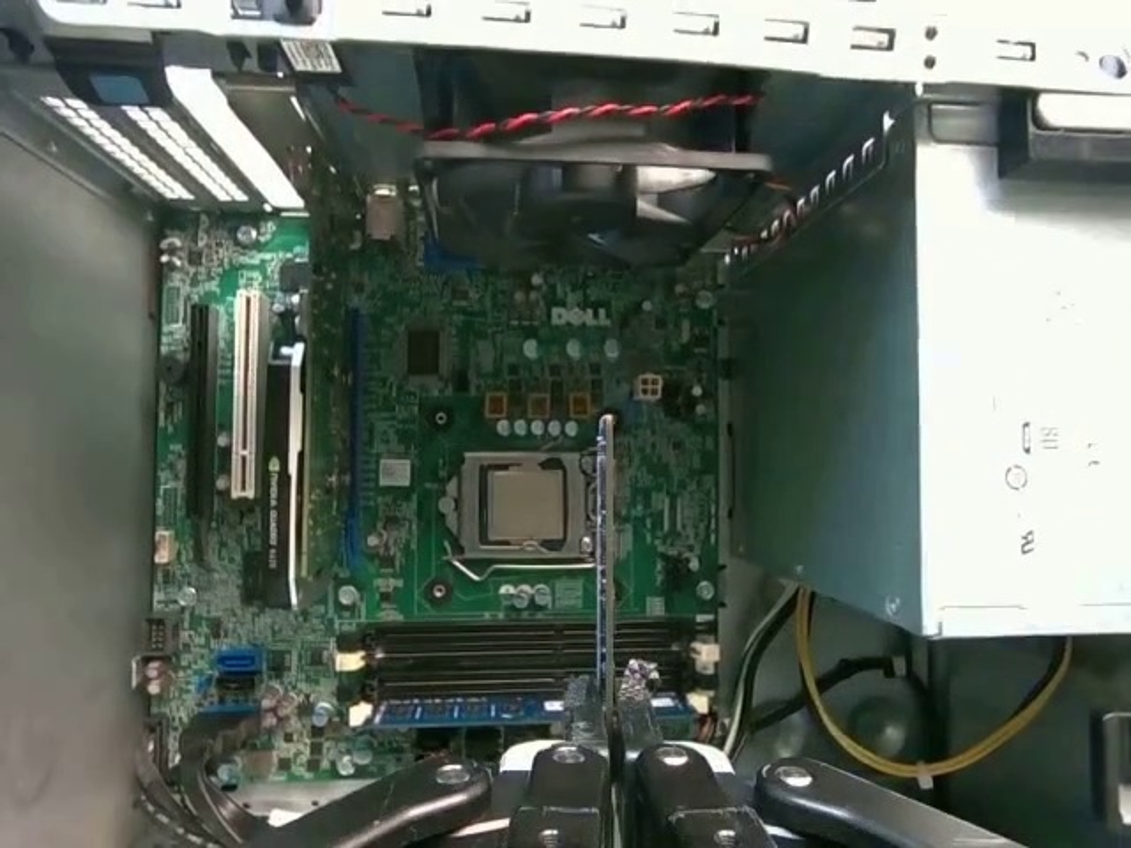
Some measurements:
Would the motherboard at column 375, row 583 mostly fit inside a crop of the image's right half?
no
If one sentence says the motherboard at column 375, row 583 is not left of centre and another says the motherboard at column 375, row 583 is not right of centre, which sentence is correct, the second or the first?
the second
